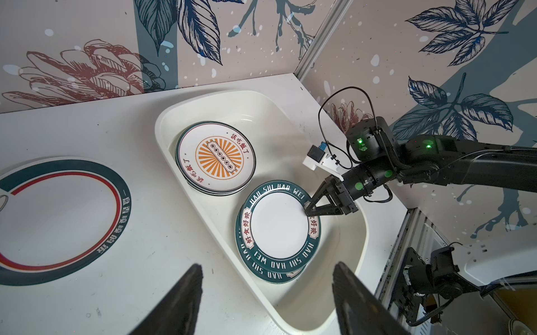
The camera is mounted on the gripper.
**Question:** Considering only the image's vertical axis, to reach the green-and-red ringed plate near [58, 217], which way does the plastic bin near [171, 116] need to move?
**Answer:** down

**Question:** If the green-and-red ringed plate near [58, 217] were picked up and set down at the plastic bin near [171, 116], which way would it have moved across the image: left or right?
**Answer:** right

